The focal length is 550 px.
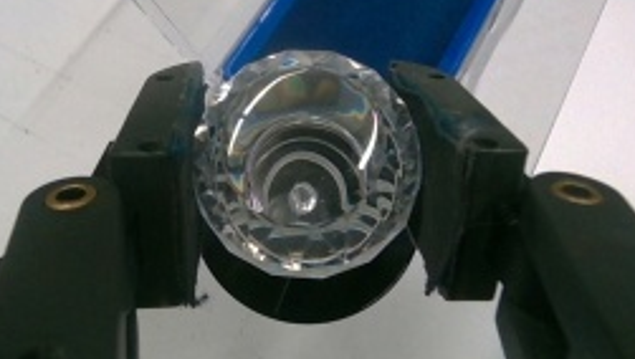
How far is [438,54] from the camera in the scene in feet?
0.706

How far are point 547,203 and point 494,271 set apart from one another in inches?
0.66

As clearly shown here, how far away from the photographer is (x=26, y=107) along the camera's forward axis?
0.235 meters

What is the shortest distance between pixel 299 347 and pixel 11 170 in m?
0.142

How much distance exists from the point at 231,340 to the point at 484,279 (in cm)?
12.5

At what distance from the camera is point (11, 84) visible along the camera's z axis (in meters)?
0.240

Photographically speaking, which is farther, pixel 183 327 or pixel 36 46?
pixel 36 46

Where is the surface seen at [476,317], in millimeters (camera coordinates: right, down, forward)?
(53, 46, 193)

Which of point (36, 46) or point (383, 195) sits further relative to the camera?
point (36, 46)

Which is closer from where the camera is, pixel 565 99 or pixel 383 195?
pixel 383 195

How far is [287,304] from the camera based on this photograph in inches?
4.27

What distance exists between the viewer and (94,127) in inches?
9.01

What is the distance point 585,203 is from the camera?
79 mm

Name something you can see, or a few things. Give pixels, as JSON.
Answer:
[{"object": "faceted clear knob", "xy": [307, 165]}]

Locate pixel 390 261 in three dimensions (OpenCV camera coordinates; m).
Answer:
(0.014, 0.016, 0.111)

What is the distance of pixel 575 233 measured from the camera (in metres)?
0.072

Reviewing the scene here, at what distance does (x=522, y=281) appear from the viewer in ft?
0.267

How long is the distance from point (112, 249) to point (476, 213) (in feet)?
0.171
